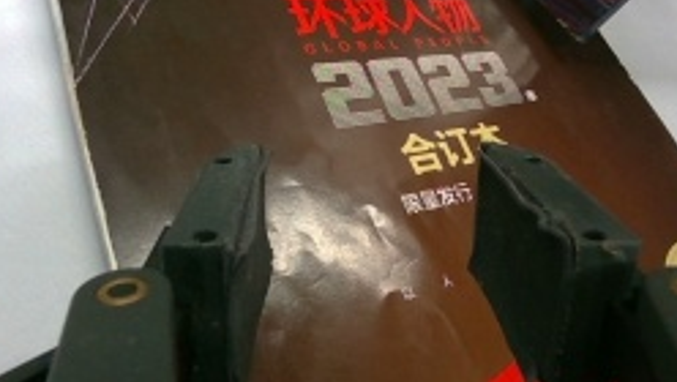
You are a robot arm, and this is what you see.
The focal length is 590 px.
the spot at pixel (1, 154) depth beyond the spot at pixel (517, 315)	4.3 centimetres
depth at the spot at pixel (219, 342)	7.4 centimetres
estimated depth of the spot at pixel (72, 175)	13.5 centimetres
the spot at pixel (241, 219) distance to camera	8.0 centimetres
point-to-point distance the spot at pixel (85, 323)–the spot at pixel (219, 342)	1.7 centimetres
